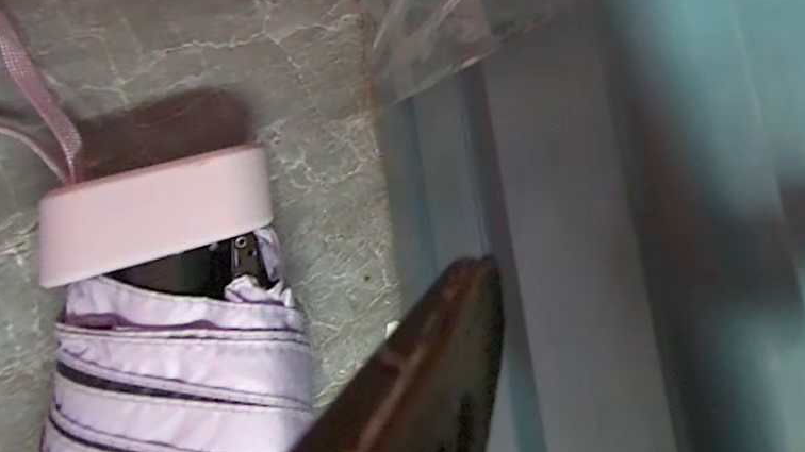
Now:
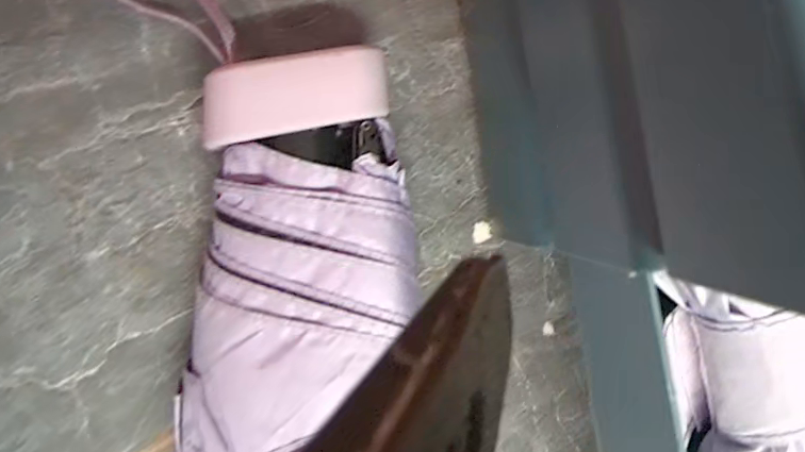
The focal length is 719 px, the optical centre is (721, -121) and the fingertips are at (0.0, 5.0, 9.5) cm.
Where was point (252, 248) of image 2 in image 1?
[100, 407]
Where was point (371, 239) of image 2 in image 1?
[248, 380]
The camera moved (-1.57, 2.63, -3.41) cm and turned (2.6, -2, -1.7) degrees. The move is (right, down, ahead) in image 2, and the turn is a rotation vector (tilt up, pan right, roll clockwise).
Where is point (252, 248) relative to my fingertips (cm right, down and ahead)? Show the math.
Same point in image 1: (100, 407)
Lens distortion: small
Without the rotation = (100, 407) rotated by (-2.6, 2, 1.7) degrees = (107, 423)
Parallax in y = 423 - 248 = 175 px
Pixels from centre = 423 - (-121) = 544 px
Depth = (focal length * move down - pixels from centre * move ahead) / parallax = (719 * 2.63 - 544 * (-3.41)) / 175 = (1890.97 - (-1855.04)) / 175 = 3746.01 / 175 = 21.4 cm
Right of the camera ≈ -14.0 cm
Down from the camera ≈ 10.3 cm
Offset = (right, down, depth) - fingertips = (-14.0, 10.3, 21.4) - (0.0, 5.0, 9.5) = (-14.0, 5.3, 11.9) cm
Would the fingertips close on that exact spot? no
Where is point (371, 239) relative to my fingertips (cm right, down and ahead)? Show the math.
Same point in image 1: (248, 380)
Lens distortion: small
Without the rotation = (248, 380) rotated by (-2.6, 2, 1.7) degrees = (253, 404)
Parallax in y = 404 - 239 = 165 px
Pixels from centre = 404 - (-121) = 525 px
Depth = (focal length * move down - pixels from centre * move ahead) / parallax = (719 * 2.63 - 525 * (-3.41)) / 165 = (1890.97 - (-1790.25)) / 165 = 3681.22 / 165 = 22.3 cm
Right of the camera ≈ -10.9 cm
Down from the camera ≈ 10.5 cm
Offset = (right, down, depth) - fingertips = (-10.9, 10.5, 22.3) - (0.0, 5.0, 9.5) = (-10.9, 5.5, 12.8) cm
Would the fingertips close on that exact spot? no
